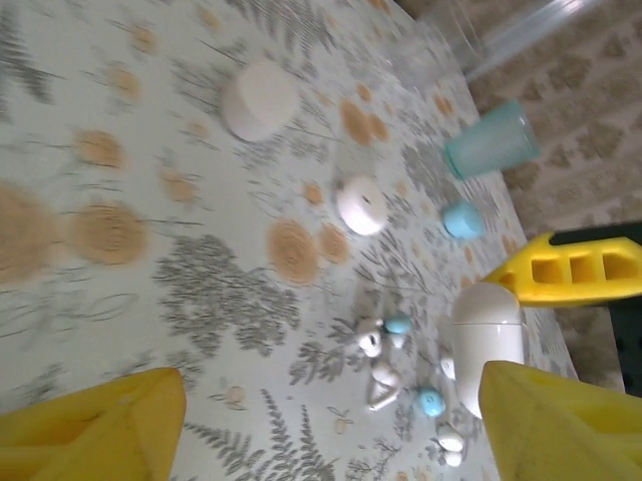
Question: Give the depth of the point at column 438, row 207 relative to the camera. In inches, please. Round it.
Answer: 17 inches

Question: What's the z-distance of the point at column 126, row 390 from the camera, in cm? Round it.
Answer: 8 centimetres

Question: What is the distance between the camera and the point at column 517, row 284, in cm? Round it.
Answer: 16 centimetres

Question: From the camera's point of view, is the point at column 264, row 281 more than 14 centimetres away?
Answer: yep

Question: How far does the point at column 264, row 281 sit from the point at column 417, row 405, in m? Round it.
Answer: 0.16 metres

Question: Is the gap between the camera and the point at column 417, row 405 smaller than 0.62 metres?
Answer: yep

